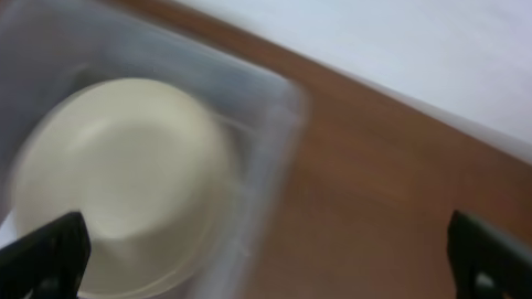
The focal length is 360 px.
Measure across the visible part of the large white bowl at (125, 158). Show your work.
True size ≈ 20.6 cm
Edge pixels: (52, 111), (201, 260)
Apparent size = √((201 - 52)² + (260 - 111)²) = 211 px
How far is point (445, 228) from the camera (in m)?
0.454
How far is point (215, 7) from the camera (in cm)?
49.4
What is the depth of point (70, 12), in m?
0.463
